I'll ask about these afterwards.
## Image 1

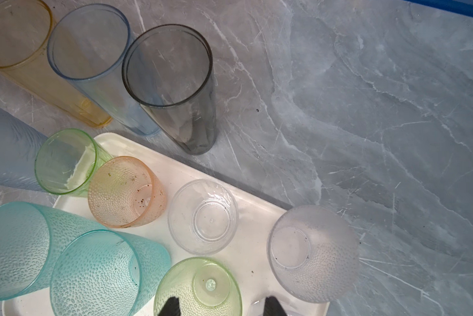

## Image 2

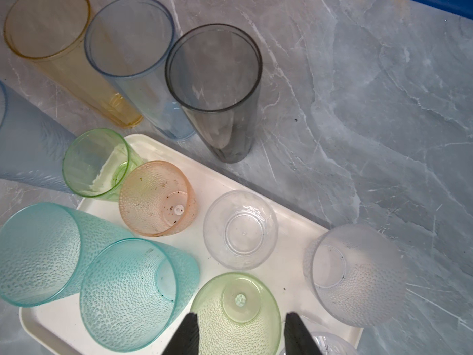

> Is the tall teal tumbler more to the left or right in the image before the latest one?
left
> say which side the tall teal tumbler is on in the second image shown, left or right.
left
